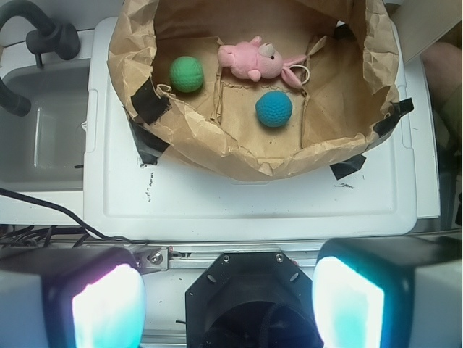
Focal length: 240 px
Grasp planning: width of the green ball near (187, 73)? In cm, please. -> 4 centimetres
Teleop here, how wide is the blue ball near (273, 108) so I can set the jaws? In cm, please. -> 4 centimetres
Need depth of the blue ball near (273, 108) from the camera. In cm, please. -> 27 centimetres
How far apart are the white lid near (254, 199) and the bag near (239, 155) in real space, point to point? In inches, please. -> 5 inches
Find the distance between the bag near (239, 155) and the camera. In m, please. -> 0.17 metres
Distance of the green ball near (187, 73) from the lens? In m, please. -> 0.28 metres
